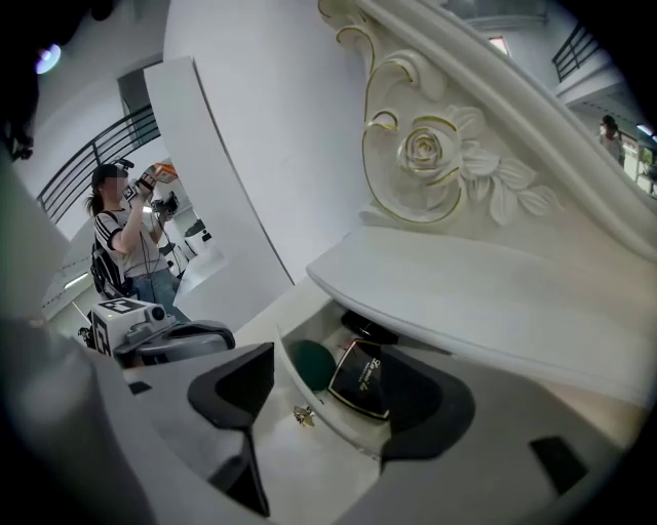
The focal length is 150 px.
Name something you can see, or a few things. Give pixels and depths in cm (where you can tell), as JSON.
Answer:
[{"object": "black compact", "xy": [361, 377]}, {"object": "drawer", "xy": [291, 386], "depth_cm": 17.6}]

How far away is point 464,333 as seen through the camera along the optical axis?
0.08m

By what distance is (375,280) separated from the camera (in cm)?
14.4

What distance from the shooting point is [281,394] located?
0.17m

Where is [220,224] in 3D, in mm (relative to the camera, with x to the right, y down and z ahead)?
(-518, -205, 637)

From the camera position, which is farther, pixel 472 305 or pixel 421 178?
pixel 421 178

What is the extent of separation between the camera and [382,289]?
131 millimetres

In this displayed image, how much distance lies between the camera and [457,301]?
0.10m

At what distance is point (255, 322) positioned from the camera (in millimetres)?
289

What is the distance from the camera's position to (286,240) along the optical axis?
616 mm

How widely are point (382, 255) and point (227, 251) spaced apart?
77.4 cm

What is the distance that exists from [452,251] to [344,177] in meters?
0.21

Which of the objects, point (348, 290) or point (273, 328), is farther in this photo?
point (273, 328)

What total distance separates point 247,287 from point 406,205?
851mm

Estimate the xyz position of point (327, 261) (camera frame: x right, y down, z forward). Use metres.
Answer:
(-0.002, -0.006, 0.197)

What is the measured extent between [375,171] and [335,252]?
0.12 metres

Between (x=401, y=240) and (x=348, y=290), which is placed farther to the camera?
(x=401, y=240)

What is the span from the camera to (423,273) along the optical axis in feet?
0.43
